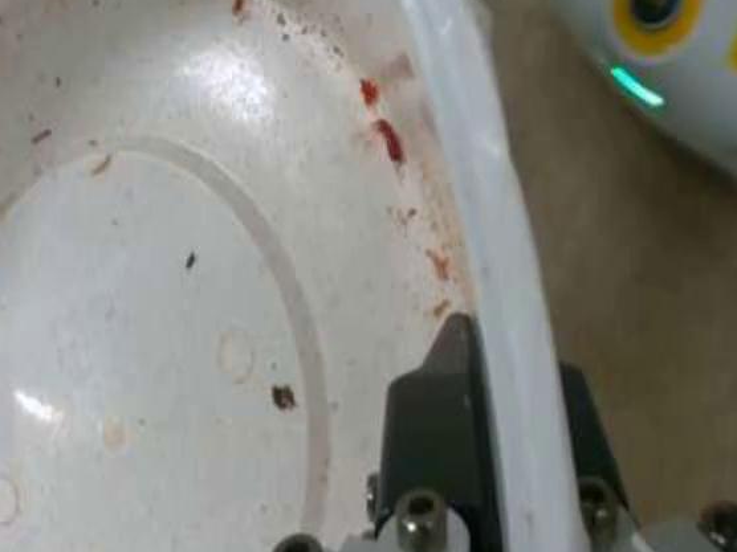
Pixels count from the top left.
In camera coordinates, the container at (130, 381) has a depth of 8 inches.
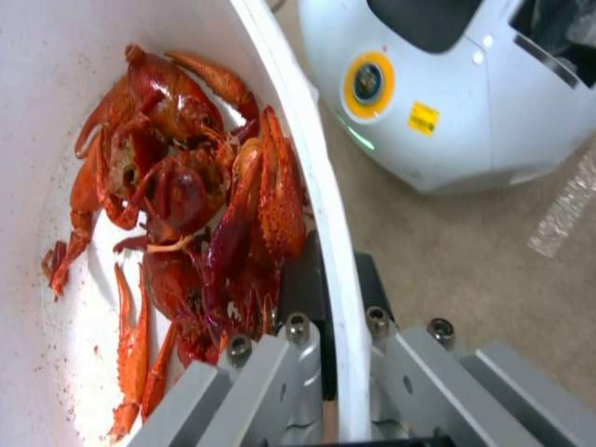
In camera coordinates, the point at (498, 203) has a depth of 24 inches.
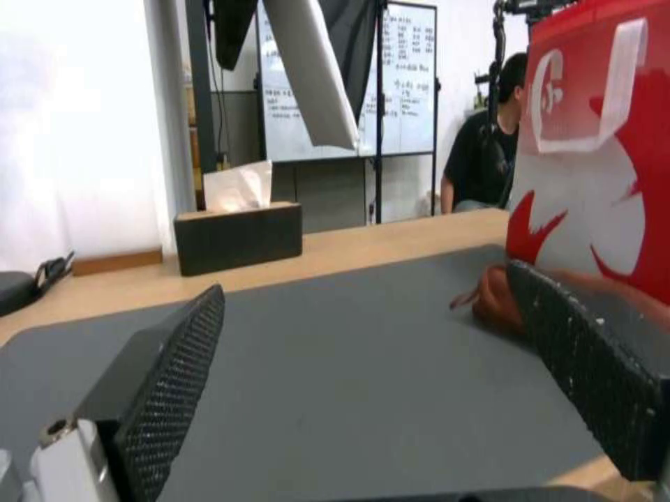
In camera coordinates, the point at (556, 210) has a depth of 20 inches.
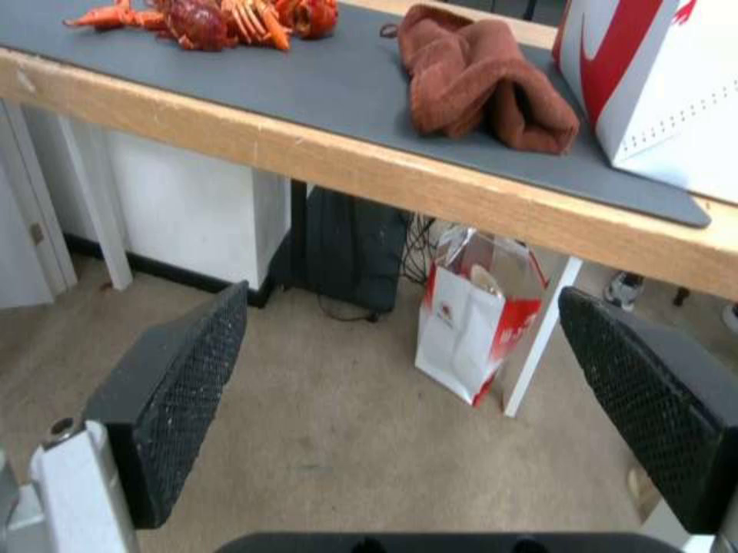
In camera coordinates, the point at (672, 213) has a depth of 8 inches.
